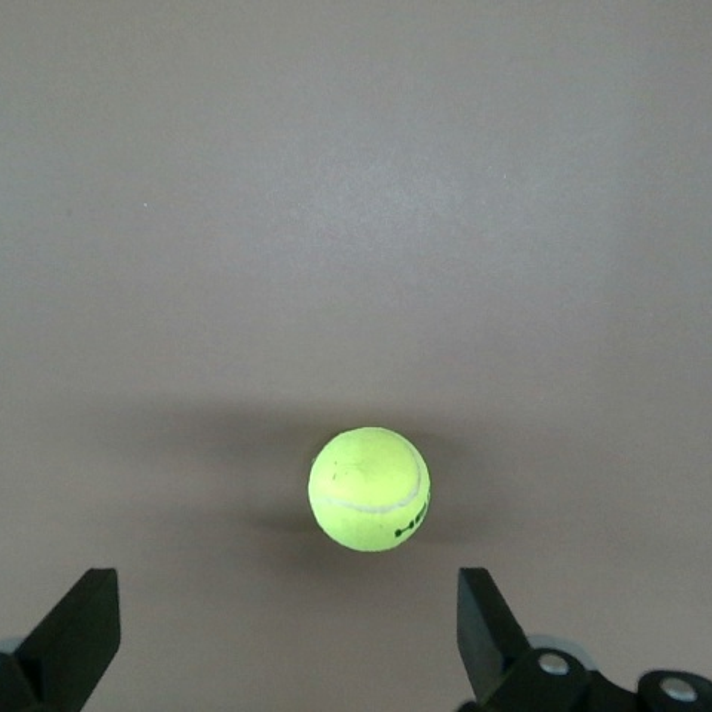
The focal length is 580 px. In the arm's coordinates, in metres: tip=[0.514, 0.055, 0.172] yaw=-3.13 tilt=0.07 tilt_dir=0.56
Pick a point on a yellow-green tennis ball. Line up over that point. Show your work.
Yellow-green tennis ball: pixel (370, 481)
Spot straight below the gripper: (324, 443)
Gap right in the picture: about 0.024 m
Gap up in the picture: about -0.013 m
Picture right, in the arm's axes = (cos(yaw), sin(yaw)) = (cos(-3.13), sin(-3.13)) = (-1.000, -0.012)
Picture up, in the arm's axes = (-sin(yaw), cos(yaw)) = (0.012, -1.000)
Move = gap right * picture right + gap up * picture up = 0.024 * (-1.000, -0.012) + (-0.013) * (0.012, -1.000) = (-0.024, 0.013) m
Goal = tip + move = (0.514, 0.055) + (-0.024, 0.013) = (0.490, 0.068) m
Length of the move = sqrt((-0.024)^2 + 0.013^2) = 0.027 m
Lined up already (within 0.02 m)? 0.027 >= 0.02, so no
